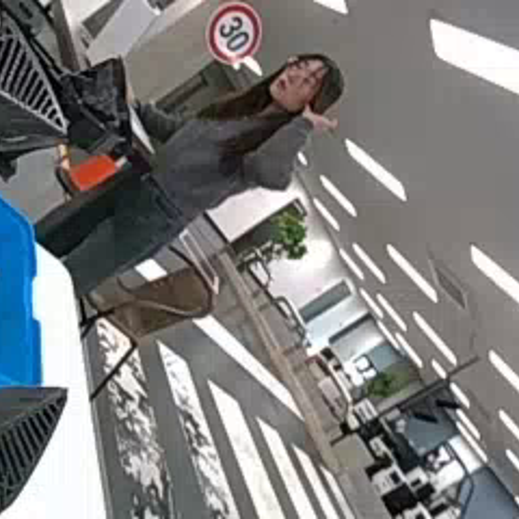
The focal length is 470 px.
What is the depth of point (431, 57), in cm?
324.6
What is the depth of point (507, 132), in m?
2.962
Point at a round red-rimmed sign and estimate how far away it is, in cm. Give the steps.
Location: (234, 24)
Edges: (206, 33), (260, 33)
Size in the image = 260 - 206 = 54 px
True size ≈ 43.6 cm
Depth = focal length × true size / size in the image = 470 × 43.6 / 54 = 379.5 cm
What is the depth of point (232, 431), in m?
3.550
